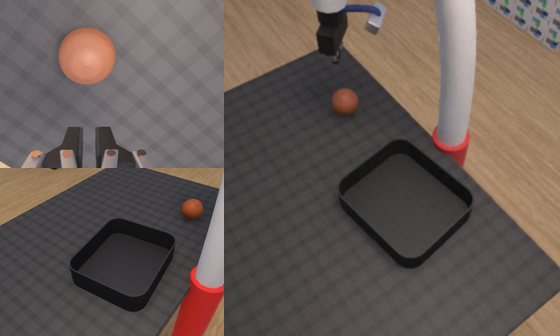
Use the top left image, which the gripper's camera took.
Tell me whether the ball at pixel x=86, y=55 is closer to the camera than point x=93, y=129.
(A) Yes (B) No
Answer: A
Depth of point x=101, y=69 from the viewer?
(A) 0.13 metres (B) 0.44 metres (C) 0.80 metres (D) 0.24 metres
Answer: D
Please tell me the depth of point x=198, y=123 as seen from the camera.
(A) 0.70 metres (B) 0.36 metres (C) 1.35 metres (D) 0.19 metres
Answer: B
